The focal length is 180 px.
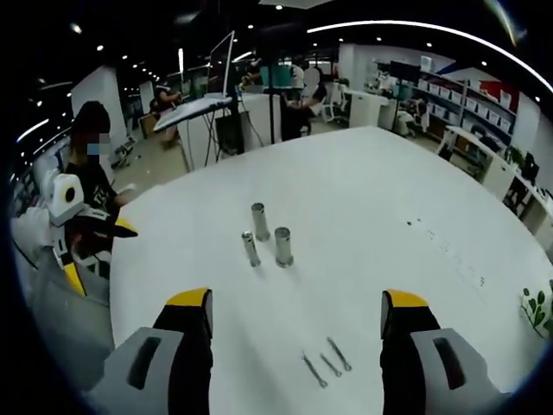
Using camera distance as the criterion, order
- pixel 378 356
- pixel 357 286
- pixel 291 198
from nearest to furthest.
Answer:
pixel 378 356 < pixel 357 286 < pixel 291 198

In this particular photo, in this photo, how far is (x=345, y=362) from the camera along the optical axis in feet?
0.495

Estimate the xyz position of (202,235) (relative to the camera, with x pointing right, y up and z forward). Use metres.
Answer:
(-0.154, -0.044, 0.306)

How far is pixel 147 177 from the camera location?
2.042 meters

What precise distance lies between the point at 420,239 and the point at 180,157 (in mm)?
3012

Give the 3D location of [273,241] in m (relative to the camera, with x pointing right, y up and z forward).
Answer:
(-0.023, -0.049, 0.296)

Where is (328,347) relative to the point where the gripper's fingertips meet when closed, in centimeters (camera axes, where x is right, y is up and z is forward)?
(4.4, -9.9, 4.3)

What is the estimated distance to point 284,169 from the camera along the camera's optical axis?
469 mm

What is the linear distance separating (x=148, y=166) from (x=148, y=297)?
10.241ft

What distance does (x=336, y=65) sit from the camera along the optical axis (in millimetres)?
4187

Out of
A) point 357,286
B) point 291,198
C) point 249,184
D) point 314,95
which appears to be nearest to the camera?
point 357,286

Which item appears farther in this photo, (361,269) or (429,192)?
(429,192)

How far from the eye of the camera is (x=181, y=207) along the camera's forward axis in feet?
1.204

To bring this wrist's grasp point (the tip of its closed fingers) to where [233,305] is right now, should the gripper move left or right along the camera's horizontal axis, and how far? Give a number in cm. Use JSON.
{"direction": "left", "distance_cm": 7.5}

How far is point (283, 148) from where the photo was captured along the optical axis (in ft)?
1.899

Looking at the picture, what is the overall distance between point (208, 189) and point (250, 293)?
28.4cm

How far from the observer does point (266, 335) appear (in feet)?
0.601

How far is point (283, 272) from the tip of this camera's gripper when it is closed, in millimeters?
129

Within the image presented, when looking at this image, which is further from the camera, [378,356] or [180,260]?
[180,260]

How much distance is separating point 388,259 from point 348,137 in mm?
561

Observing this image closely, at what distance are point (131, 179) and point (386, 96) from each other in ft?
16.617

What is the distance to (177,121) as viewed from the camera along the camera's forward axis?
1.396 feet

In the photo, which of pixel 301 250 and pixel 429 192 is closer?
pixel 301 250

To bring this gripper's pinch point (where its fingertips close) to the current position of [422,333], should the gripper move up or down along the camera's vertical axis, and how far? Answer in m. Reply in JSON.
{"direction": "up", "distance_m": 0.017}

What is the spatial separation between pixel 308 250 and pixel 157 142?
184.94 inches

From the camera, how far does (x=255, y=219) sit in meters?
0.267

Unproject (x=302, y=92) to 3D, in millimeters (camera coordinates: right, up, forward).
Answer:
(197, 1564, 2035)
